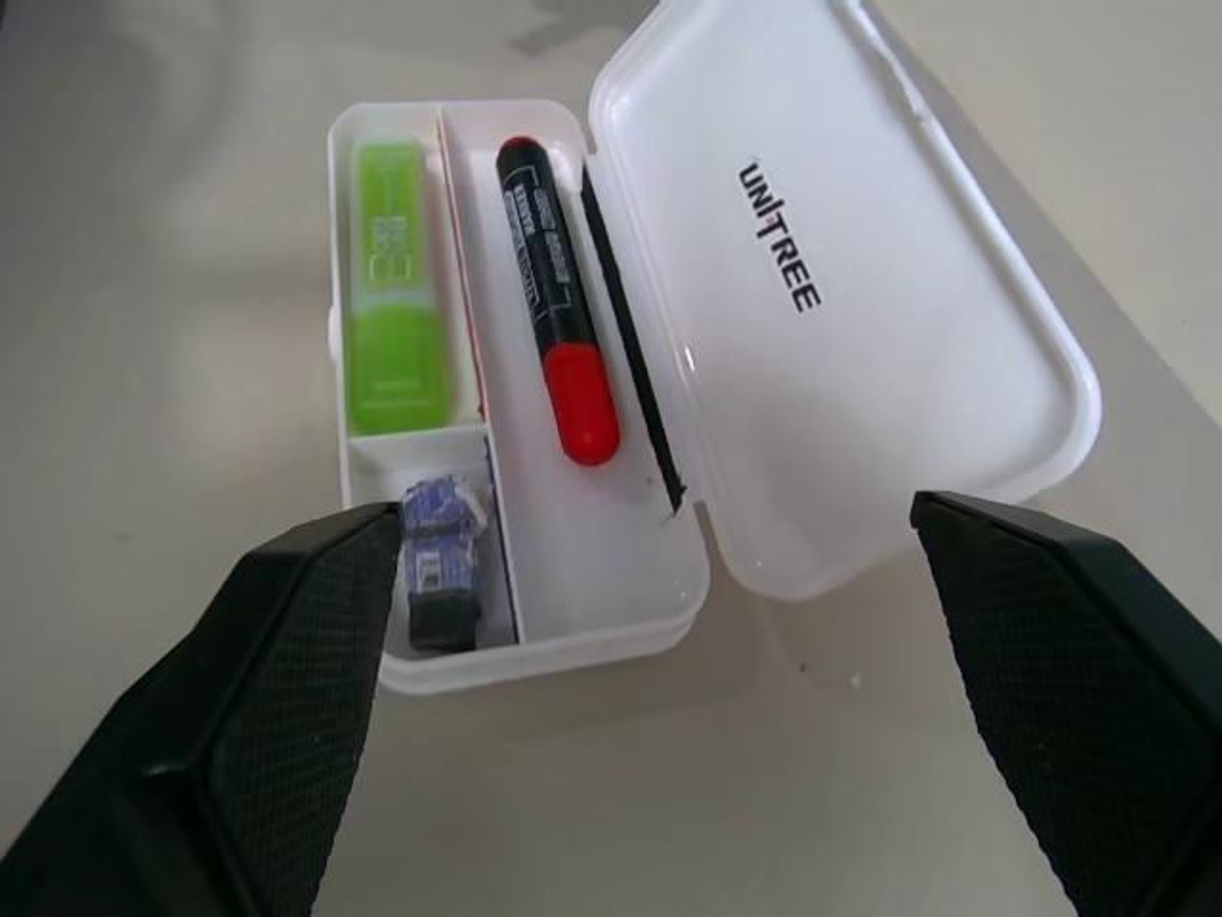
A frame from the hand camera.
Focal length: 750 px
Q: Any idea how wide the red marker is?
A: 1.7 centimeters.
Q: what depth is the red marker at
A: 21.8 centimeters.
